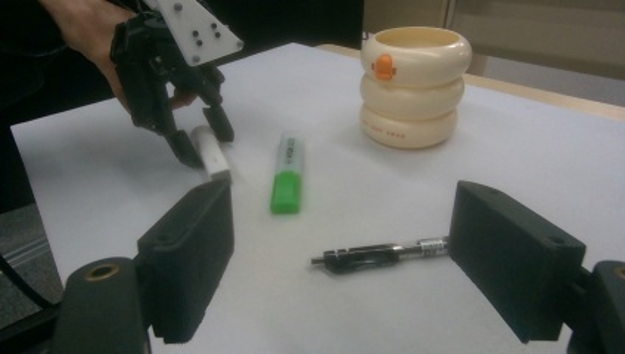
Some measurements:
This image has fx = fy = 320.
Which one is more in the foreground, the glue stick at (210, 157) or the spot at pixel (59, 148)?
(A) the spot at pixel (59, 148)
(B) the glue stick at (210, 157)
B

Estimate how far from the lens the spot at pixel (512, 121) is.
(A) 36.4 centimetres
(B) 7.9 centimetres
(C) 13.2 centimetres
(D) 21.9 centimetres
A

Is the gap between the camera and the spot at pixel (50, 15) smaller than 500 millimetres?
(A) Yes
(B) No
A

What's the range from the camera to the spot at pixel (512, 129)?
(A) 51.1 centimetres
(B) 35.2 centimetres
B

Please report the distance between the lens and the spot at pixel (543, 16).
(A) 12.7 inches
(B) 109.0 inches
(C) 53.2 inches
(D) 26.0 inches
C

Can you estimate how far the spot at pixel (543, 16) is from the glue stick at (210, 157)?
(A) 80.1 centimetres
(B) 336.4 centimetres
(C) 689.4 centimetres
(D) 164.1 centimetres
D

